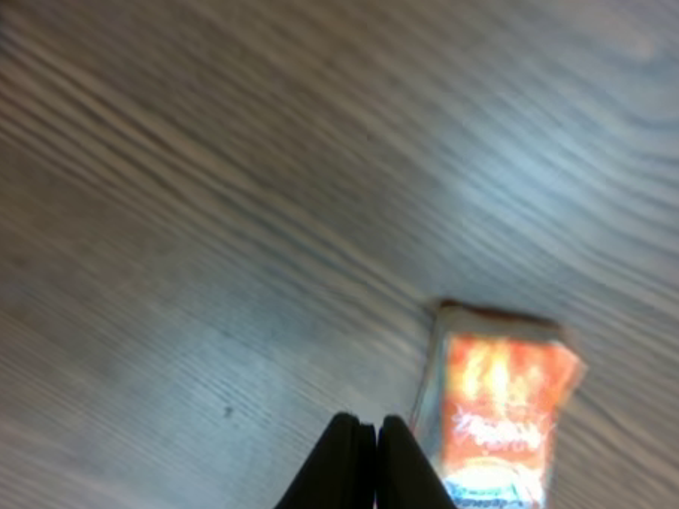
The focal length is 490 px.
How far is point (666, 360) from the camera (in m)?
0.203
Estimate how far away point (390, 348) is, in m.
0.206
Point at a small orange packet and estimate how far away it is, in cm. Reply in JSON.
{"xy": [505, 369], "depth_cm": 17.3}
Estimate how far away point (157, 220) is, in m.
0.196
